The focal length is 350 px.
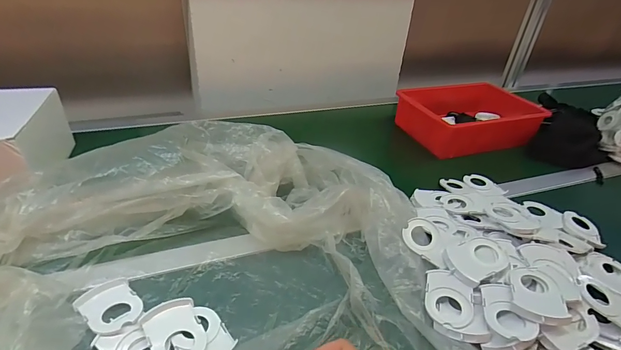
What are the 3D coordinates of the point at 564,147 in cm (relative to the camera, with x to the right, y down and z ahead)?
(51.6, -5.5, 72.0)

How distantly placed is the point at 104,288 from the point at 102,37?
4.523 ft

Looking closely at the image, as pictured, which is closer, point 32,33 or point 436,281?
point 436,281

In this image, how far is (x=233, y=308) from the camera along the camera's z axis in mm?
425

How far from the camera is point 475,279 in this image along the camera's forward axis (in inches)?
17.22

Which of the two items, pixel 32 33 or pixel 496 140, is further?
pixel 32 33

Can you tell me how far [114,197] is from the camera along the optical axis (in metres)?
0.470

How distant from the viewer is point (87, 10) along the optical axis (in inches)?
54.31

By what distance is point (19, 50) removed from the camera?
4.645 feet

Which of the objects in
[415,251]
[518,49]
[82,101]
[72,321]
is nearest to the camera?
[72,321]

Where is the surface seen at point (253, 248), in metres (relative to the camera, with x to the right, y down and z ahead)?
(-0.082, 0.106, 0.508)

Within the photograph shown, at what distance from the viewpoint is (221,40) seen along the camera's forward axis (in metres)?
1.096

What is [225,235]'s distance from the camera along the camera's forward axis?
0.530m

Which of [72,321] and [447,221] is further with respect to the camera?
[447,221]

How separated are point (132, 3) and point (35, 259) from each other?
1.306 m

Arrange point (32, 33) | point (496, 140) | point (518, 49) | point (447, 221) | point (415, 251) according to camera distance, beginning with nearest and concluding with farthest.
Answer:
point (415, 251) → point (447, 221) → point (496, 140) → point (518, 49) → point (32, 33)

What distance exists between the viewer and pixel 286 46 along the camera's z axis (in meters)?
1.190

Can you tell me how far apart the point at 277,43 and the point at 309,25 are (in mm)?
121

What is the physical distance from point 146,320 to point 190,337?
0.055 m

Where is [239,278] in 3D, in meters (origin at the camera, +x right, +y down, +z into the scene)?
(-0.092, 0.134, 0.460)

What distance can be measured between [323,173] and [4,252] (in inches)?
17.08

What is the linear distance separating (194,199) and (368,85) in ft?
3.152

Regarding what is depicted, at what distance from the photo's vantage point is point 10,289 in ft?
1.298
